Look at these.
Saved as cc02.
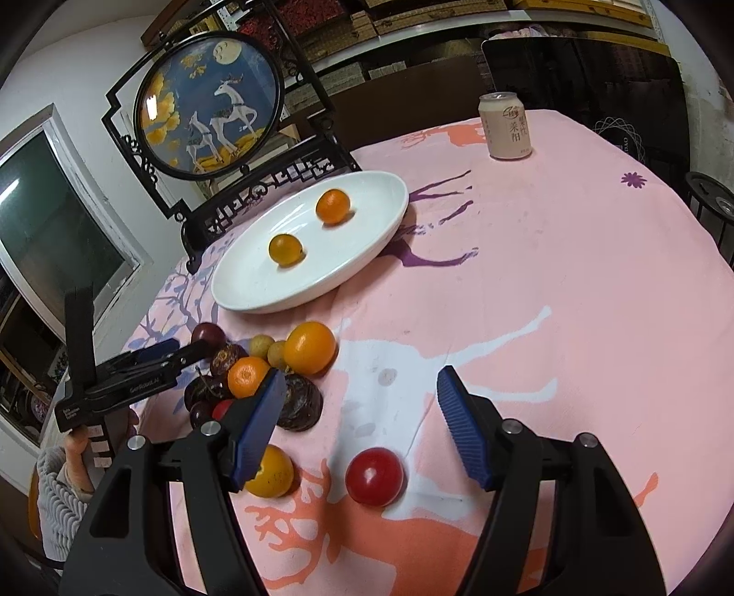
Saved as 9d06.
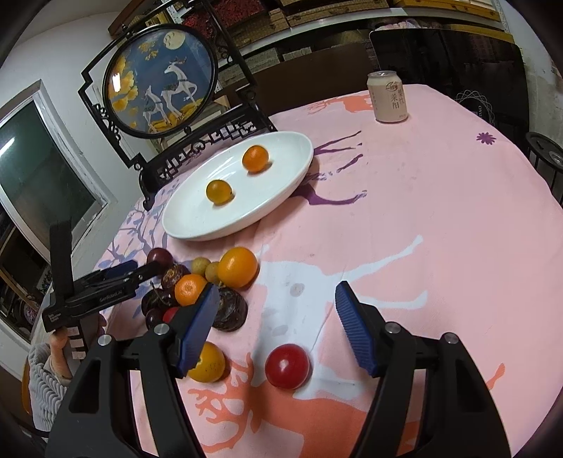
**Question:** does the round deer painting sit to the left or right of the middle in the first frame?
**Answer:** left

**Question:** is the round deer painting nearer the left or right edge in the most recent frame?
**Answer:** left

